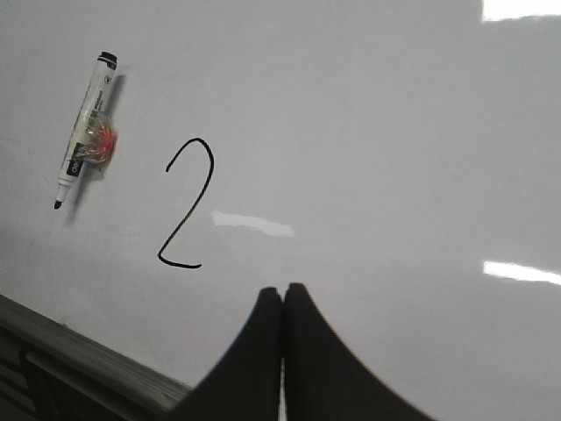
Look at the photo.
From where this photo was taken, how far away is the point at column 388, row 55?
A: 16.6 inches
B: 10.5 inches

B

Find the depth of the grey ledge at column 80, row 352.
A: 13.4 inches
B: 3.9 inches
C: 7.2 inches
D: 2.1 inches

A

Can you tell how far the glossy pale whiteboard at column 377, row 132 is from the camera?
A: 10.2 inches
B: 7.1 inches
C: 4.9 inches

A

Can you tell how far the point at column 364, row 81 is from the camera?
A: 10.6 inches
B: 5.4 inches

A

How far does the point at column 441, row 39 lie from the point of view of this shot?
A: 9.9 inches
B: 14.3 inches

A

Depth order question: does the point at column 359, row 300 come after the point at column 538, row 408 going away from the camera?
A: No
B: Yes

B

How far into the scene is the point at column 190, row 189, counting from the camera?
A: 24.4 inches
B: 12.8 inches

B

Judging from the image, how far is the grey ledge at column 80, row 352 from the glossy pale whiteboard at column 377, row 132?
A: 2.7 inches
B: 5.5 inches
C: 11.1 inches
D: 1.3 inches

C

